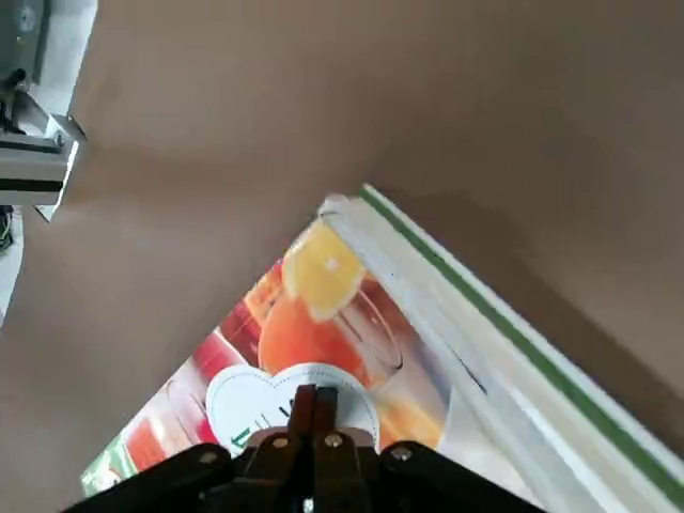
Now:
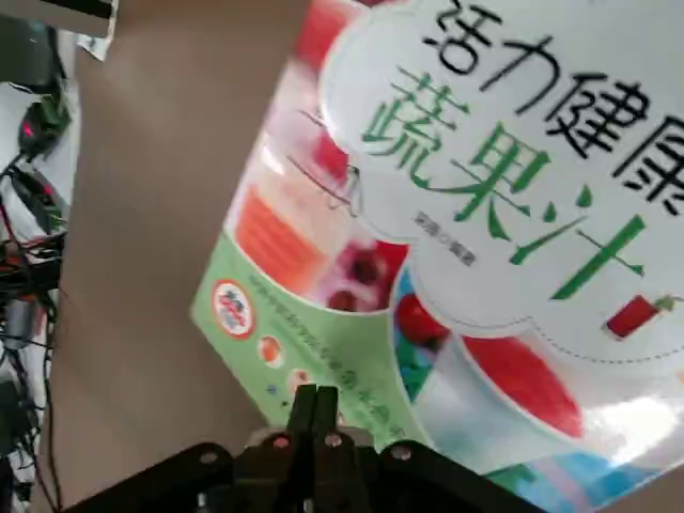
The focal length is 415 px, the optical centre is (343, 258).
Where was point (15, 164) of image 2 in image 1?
out of view
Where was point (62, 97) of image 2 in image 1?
[7, 223]
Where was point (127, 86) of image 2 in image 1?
[69, 245]
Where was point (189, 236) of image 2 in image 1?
[113, 390]
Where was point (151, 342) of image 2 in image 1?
[68, 468]
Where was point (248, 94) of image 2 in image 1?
[172, 296]
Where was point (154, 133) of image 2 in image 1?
[89, 293]
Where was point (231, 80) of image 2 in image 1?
[159, 280]
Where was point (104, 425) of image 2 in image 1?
out of view
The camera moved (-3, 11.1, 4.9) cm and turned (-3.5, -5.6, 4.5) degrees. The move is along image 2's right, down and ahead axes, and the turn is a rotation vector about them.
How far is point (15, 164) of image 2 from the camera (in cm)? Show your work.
In image 1: out of view, so can't triangulate
Estimated depth ≈ 43.6 cm
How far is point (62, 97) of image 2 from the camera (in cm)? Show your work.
In image 1: (7, 223)
Lens distortion: small
Corrected for the turn = (7, 223) rotated by (3.5, 5.6, -4.5) degrees = (65, 224)
Parallax in y = 224 − 97 = 127 px
Pixels from centre = 224 − 258 = -34 px
Depth = (focal length × move down − pixels from centre × move ahead) ÷ parallax = (415 × 11.1 − (-34) × 4.9) ÷ 127 = (4606.5 − (-166.6)) ÷ 127 = 4773.1 ÷ 127 = 37.6 cm
